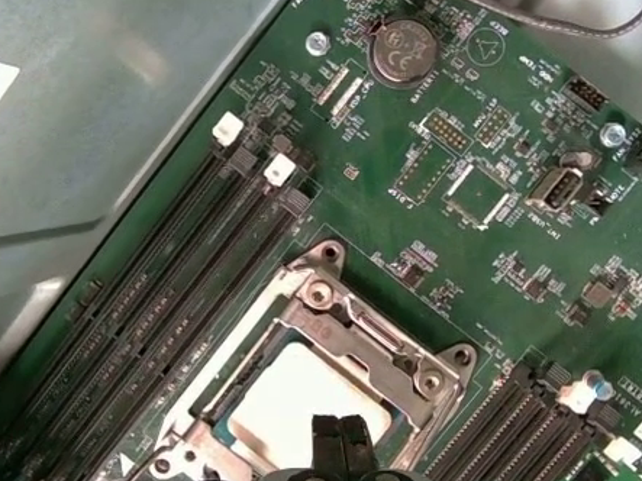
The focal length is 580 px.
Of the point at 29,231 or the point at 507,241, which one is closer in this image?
the point at 29,231

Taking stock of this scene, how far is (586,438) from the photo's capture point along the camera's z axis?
7.53 inches

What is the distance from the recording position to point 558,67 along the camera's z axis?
18.7 centimetres

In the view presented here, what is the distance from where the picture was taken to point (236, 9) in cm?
16.1

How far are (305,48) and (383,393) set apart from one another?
0.116m

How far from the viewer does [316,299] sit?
0.622 ft

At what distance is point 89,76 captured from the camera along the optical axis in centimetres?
11.4

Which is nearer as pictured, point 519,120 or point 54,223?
point 54,223

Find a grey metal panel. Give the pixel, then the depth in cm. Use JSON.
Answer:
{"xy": [131, 54], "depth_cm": 12.3}

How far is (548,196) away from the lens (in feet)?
0.590

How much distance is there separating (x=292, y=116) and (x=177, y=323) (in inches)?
3.15

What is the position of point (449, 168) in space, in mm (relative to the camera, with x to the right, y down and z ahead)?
(43, -24, 191)

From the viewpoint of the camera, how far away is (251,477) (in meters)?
0.189

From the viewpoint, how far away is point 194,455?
0.637ft

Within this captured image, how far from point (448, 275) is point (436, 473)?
6.6 cm

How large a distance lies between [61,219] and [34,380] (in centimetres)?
7.7

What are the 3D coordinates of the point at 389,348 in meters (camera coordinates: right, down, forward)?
(0.022, 0.035, 0.192)

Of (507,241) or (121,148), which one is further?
(507,241)
